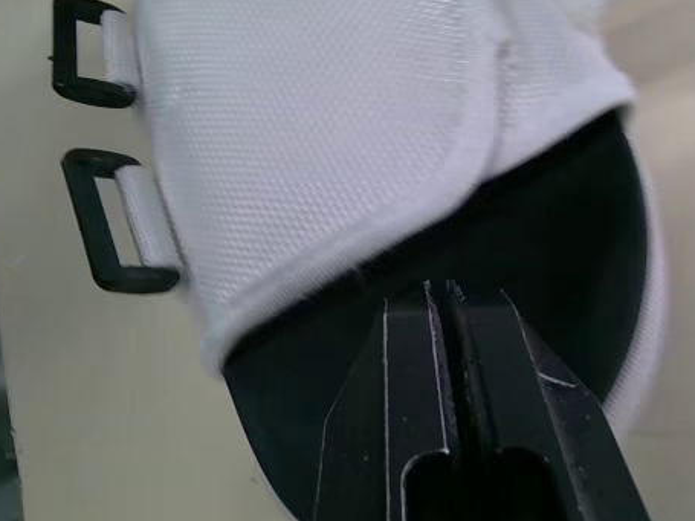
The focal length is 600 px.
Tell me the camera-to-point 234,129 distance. About 121 millimeters.
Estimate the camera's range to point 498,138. About 105 millimeters.
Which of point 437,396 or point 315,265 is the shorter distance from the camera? Point 437,396.
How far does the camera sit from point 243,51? About 129 millimeters.
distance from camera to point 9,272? About 176 millimeters.
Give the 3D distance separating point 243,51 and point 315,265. About 54 millimeters.
